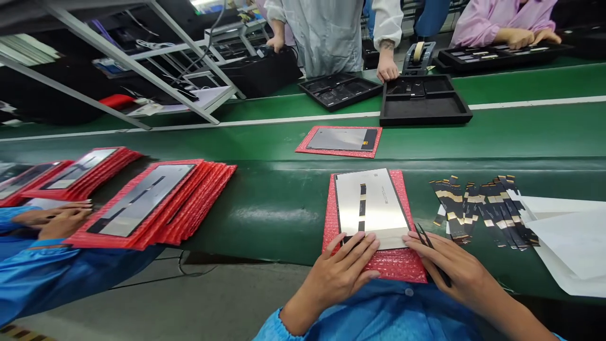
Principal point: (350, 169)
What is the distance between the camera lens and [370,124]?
562mm

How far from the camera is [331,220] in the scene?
0.34 metres

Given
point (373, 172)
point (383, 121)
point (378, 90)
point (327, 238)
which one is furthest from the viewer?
point (378, 90)

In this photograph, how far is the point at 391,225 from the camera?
1.031ft

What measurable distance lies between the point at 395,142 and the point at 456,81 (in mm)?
522

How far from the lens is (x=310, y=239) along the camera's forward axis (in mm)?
332

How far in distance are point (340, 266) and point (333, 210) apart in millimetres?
136

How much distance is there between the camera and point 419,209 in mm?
337

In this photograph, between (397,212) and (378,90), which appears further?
(378,90)

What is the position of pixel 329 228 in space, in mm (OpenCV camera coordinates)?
(-46, 175, 332)

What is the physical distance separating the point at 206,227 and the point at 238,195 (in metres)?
0.13

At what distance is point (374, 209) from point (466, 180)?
246mm

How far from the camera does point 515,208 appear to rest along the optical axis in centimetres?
31.0

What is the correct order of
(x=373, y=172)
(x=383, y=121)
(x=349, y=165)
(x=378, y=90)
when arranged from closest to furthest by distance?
(x=373, y=172) < (x=349, y=165) < (x=383, y=121) < (x=378, y=90)

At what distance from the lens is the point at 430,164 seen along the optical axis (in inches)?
15.81

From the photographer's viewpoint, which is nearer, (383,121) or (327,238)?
(327,238)

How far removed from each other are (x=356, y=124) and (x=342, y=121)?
0.188 feet

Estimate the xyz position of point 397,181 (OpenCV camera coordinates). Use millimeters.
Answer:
(120, 39, 372)

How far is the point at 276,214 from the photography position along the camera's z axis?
0.39 metres

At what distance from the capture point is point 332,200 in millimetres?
369

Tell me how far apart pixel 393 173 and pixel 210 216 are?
1.777 ft

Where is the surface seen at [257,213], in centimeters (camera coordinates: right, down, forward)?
(-24.9, 15.7, 39.7)

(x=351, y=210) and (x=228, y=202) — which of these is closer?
(x=351, y=210)
